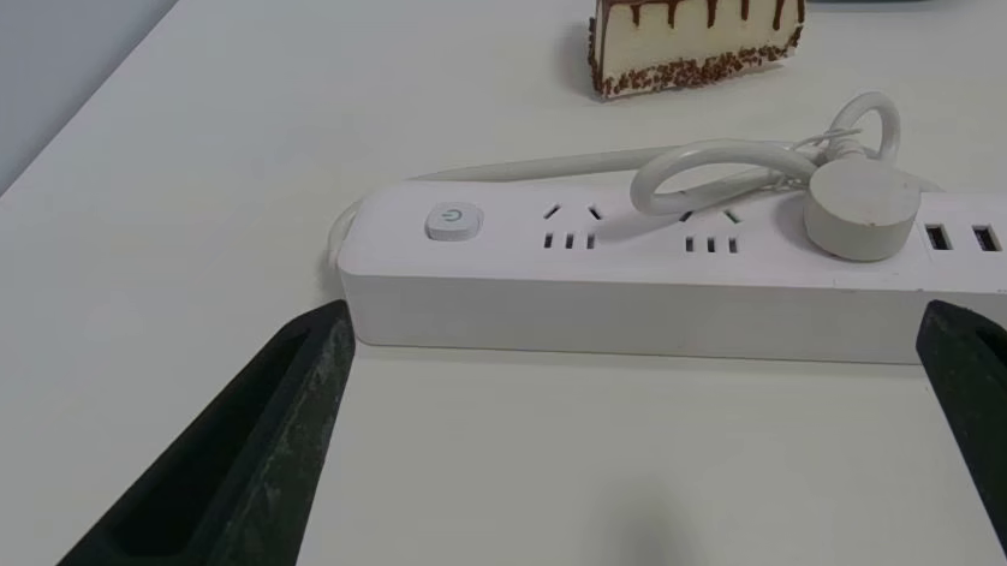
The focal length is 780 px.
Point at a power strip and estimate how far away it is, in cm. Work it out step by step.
Position in the image: (564, 274)
Endpoints: (745, 358), (750, 197)
Apparent size = √((750 − 745)² + (358 − 197)²) = 161 px
True size ≈ 5.0 cm
Depth = focal length × true size ÷ apparent size = 780 × 5.0 ÷ 161 = 24.2 cm
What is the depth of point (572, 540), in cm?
19.8
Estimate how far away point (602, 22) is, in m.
0.330
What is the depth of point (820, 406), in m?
0.225
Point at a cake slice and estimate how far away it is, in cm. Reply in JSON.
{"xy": [681, 37], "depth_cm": 33.8}
